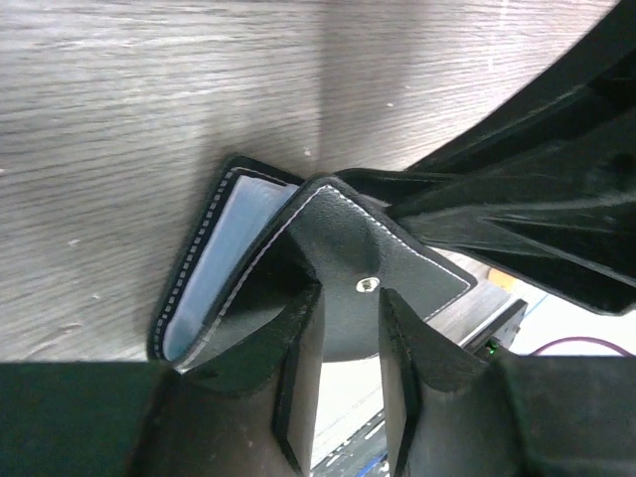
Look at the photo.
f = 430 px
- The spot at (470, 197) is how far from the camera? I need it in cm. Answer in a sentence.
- The depth of the spot at (470, 197) is 11.2 cm.
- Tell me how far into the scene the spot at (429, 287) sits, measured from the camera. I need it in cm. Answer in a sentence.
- The spot at (429, 287) appears at a camera distance of 17.5 cm.
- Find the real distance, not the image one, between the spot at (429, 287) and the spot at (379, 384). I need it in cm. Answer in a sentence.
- The spot at (379, 384) lies at a distance from the spot at (429, 287) of about 13.6 cm.
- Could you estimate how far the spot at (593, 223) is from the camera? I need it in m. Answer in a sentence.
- The spot at (593, 223) appears at a camera distance of 0.106 m.
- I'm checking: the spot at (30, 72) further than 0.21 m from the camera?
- no
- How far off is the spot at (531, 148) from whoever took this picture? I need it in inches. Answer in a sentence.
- The camera sees the spot at (531, 148) at a depth of 4.4 in.
